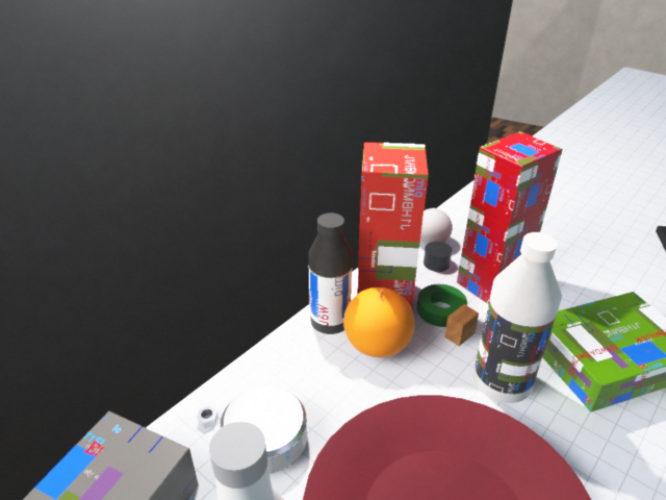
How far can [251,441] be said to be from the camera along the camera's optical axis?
0.298 metres

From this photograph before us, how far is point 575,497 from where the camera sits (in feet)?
1.630

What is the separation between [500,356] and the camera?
1.881ft

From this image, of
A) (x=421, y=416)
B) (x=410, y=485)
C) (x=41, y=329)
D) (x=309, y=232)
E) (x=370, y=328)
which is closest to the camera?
(x=410, y=485)

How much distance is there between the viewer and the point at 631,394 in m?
0.603

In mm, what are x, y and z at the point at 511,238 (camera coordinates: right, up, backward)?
(217, 15, -676)

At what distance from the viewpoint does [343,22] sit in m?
1.118

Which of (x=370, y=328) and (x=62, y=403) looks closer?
(x=370, y=328)

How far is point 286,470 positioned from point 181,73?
621mm

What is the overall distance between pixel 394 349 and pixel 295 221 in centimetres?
66.6

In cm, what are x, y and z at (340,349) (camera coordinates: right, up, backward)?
(0.9, -11.9, -66.9)

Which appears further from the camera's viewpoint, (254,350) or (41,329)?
(41,329)

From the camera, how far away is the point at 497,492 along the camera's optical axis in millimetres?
517

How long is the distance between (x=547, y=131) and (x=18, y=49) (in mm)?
981

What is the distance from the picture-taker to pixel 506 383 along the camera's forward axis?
589 millimetres

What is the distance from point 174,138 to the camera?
0.907m

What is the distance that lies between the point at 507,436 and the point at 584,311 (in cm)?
20.1
